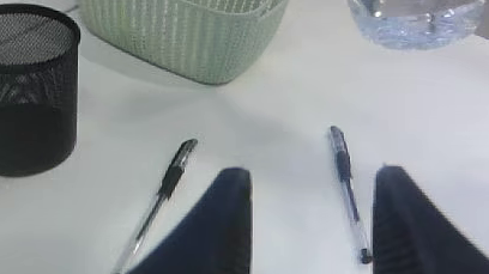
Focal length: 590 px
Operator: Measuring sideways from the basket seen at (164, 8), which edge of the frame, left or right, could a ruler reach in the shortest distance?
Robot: Left.
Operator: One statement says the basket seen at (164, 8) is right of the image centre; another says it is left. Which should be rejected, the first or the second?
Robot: The first.
